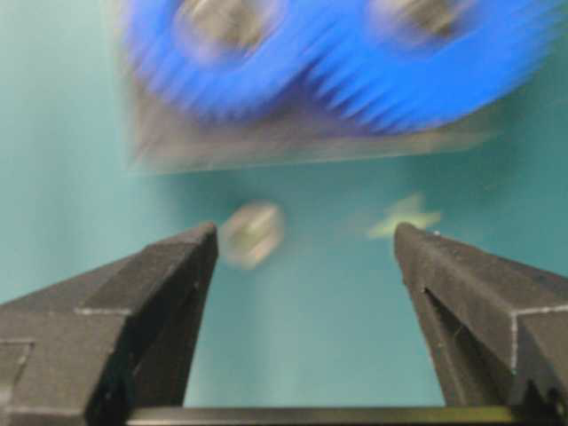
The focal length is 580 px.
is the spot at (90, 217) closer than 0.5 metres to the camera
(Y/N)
Y
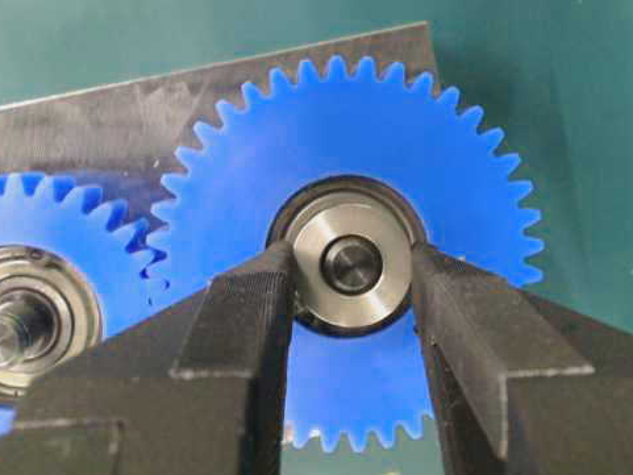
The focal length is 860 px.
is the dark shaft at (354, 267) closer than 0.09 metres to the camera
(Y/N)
N
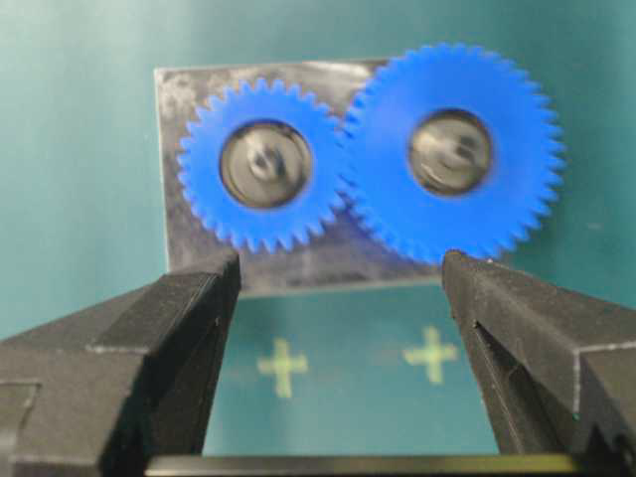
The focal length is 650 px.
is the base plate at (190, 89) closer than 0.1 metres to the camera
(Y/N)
N
